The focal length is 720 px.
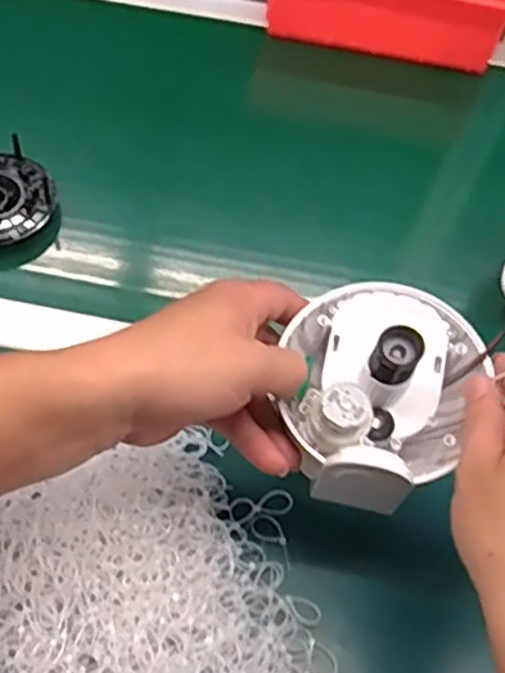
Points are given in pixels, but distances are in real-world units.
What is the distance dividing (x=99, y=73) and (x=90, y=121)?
2.21 inches

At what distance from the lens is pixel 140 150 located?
0.937 meters

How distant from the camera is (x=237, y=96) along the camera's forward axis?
0.868m

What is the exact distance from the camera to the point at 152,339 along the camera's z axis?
13.44 inches

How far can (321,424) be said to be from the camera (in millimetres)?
369

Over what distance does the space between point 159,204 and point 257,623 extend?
2.248 feet

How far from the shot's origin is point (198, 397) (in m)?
0.335

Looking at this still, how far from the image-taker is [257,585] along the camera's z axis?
420 mm

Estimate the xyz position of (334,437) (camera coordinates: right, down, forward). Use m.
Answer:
(0.042, 0.052, 0.365)

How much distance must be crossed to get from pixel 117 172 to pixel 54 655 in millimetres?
702

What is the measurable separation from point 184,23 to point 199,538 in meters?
0.616

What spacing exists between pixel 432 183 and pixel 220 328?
0.670 metres

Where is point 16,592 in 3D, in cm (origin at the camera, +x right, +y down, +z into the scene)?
(-13.5, 14.6, 38.9)

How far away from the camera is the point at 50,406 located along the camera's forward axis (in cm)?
31.9

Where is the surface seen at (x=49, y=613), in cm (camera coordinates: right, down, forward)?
(-11.4, 15.6, 38.2)

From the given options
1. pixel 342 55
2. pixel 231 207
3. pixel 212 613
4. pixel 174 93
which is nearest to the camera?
pixel 212 613

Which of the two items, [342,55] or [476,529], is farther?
[342,55]

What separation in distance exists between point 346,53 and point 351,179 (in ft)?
0.621

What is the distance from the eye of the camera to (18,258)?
1.923ft

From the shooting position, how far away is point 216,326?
0.345 m

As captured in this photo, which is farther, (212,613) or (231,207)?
(231,207)

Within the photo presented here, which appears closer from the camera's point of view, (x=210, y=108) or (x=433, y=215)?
(x=210, y=108)

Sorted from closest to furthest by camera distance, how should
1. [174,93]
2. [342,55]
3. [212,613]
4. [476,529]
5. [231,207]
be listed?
[476,529]
[212,613]
[342,55]
[174,93]
[231,207]
